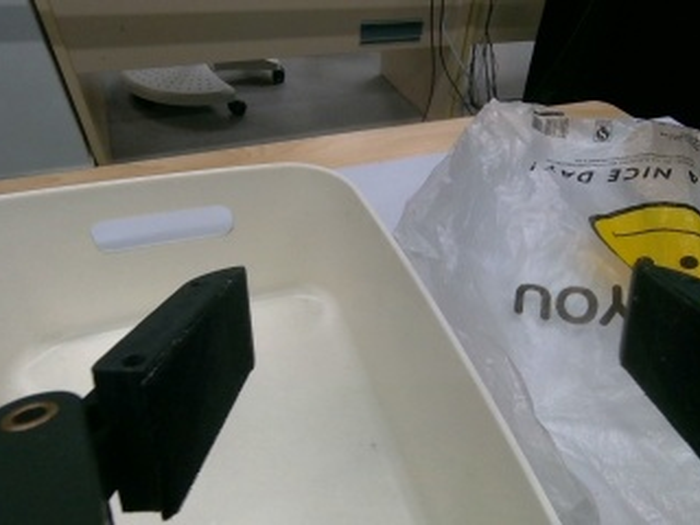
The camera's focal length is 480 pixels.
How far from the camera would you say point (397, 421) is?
About 23.9 centimeters
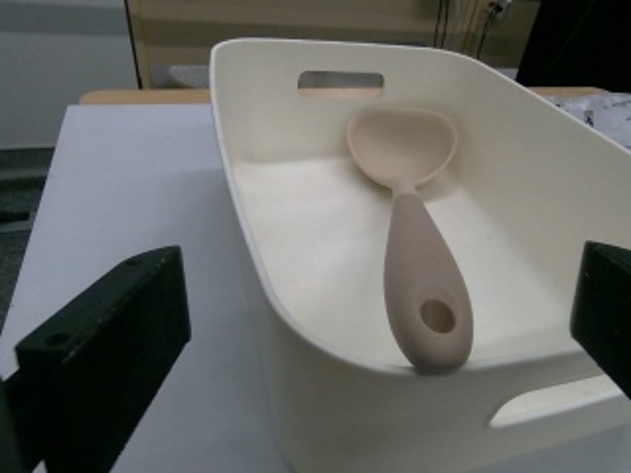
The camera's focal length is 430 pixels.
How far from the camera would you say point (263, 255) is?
About 25.9 centimeters
